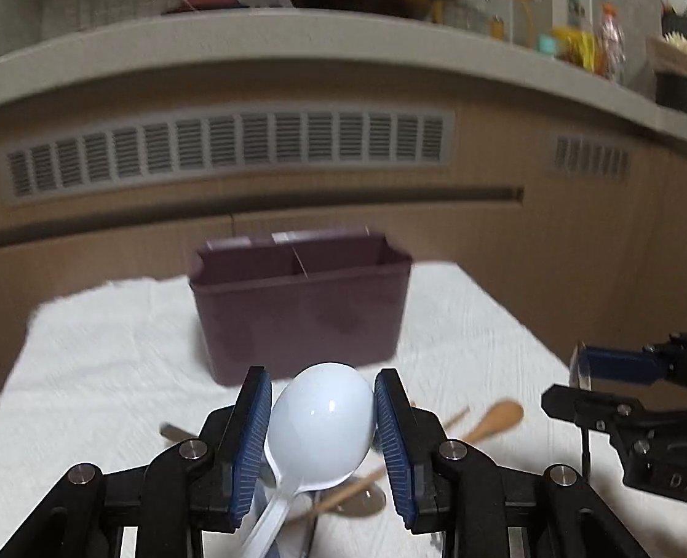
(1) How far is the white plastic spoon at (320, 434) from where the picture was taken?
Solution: From where the picture was taken, the white plastic spoon at (320, 434) is about 4.3 inches away.
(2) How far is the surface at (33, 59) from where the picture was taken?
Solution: From where the picture was taken, the surface at (33, 59) is about 9.7 inches away.
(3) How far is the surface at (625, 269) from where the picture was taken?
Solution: From where the picture was taken, the surface at (625, 269) is about 29.4 inches away.
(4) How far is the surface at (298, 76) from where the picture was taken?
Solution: From where the picture was taken, the surface at (298, 76) is about 14.9 inches away.
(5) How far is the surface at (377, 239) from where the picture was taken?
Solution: From where the picture was taken, the surface at (377, 239) is about 14.5 inches away.
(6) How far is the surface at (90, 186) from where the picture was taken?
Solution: From where the picture was taken, the surface at (90, 186) is about 14.1 inches away.
